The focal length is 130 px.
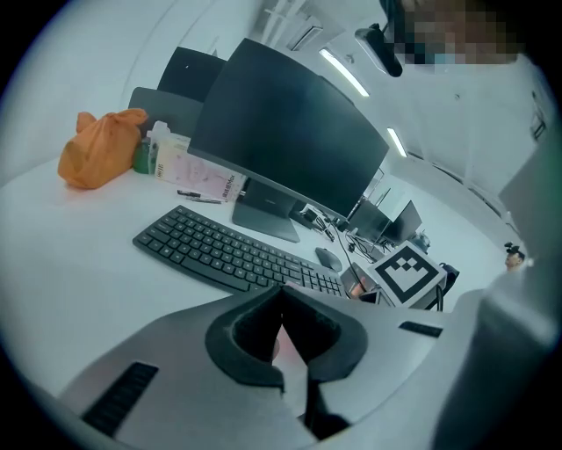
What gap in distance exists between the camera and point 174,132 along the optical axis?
30.7 cm

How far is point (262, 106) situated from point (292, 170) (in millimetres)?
172

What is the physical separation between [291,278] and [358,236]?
88.4 centimetres

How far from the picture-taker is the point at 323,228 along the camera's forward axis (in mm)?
585

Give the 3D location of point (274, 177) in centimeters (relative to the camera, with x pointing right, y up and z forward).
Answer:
(-1.2, 12.2, 33.9)

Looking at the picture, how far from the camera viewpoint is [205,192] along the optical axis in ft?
1.226

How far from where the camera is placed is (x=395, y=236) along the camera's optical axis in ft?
3.230

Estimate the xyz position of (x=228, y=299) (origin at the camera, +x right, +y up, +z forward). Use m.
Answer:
(-0.033, -0.050, 0.077)

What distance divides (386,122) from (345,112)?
14.558 feet

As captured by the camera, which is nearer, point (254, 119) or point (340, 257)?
point (254, 119)

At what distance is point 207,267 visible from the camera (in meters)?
0.177

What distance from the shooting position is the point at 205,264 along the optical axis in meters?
0.180

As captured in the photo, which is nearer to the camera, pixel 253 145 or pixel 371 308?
pixel 371 308

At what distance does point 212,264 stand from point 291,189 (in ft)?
0.902

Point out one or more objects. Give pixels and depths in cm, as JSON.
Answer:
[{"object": "keyboard", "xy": [228, 250], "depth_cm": 22.2}, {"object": "monitor", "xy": [290, 132], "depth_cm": 28.7}]

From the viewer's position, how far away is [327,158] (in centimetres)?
33.9

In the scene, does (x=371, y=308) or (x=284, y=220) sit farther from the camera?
(x=284, y=220)

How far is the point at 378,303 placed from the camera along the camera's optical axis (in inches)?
3.95
